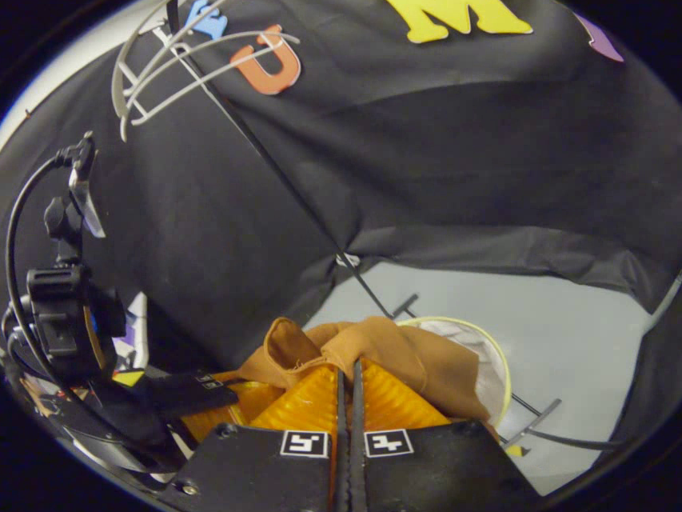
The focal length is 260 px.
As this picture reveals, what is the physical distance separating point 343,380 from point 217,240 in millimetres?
1149

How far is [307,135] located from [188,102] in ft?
1.599

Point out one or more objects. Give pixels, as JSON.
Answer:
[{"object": "garment", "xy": [384, 354]}]

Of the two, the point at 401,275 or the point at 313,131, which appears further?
the point at 401,275

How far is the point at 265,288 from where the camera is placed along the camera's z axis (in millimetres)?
1253

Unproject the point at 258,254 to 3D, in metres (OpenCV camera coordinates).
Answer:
(-0.390, -0.007, 1.175)

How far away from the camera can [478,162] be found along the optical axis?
635mm

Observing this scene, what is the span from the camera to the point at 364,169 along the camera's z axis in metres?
0.874

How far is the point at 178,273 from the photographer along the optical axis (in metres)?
1.105

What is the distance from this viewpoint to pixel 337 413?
0.089m

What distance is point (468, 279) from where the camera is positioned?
3.088ft

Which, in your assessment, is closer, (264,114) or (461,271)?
(264,114)

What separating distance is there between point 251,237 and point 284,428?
1.125m

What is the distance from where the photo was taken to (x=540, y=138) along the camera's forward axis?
1.499 ft

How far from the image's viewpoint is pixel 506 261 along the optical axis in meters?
0.867

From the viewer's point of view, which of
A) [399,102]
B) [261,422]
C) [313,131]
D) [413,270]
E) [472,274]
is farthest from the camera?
[413,270]

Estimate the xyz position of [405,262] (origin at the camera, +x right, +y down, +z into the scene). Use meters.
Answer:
(0.293, 0.031, 1.137)

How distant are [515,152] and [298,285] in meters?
1.118
